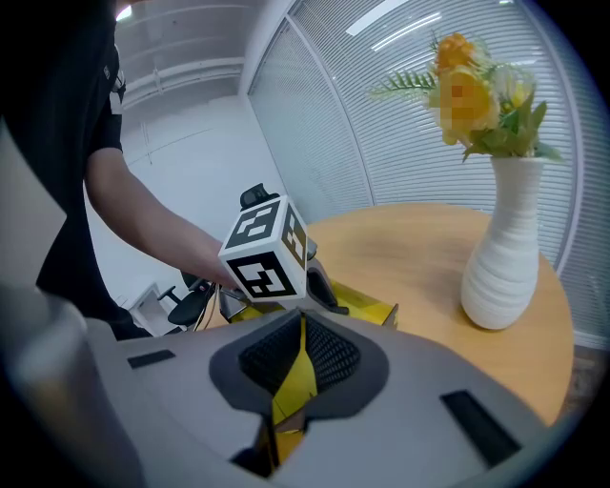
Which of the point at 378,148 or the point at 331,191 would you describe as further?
the point at 331,191

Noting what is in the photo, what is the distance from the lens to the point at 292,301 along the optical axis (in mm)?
165

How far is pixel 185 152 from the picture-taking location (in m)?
1.220

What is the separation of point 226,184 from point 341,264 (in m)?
1.667

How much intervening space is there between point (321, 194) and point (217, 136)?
1.462 meters

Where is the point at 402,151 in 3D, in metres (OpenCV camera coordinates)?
(0.483, -0.450, 0.571)

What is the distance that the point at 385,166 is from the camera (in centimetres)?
68.8

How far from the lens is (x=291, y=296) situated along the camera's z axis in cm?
13.6

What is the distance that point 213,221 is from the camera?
1.498 m

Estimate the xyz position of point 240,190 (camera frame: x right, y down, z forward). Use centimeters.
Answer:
(-77.0, -60.0, 156.2)

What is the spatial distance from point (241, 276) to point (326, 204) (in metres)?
1.204

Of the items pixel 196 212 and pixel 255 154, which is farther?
pixel 255 154

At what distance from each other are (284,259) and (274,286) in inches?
1.37

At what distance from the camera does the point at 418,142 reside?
0.487 meters

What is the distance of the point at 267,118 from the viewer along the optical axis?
126.5cm

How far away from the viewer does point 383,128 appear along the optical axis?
1.897 ft

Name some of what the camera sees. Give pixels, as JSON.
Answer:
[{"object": "box", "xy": [295, 380]}]

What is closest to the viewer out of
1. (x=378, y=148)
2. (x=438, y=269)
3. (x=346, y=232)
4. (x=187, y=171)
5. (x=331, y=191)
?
(x=438, y=269)
